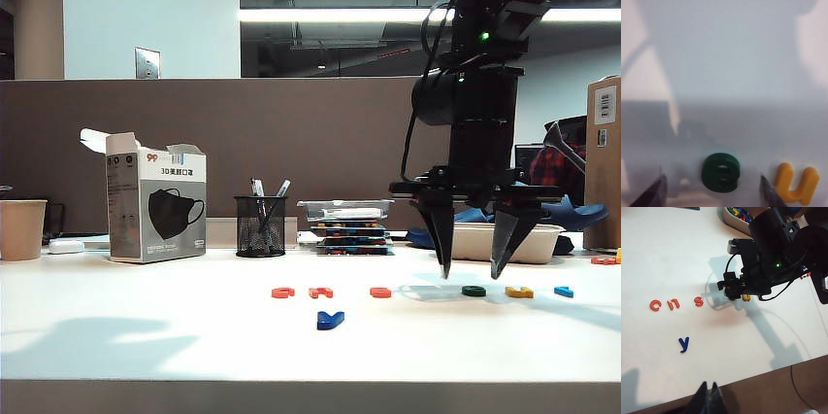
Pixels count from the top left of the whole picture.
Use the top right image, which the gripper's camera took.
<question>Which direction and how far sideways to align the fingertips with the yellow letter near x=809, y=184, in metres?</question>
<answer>0.054 metres to the right or so.</answer>
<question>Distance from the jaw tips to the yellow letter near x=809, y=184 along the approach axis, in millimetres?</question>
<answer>12 millimetres from the fingertips.</answer>
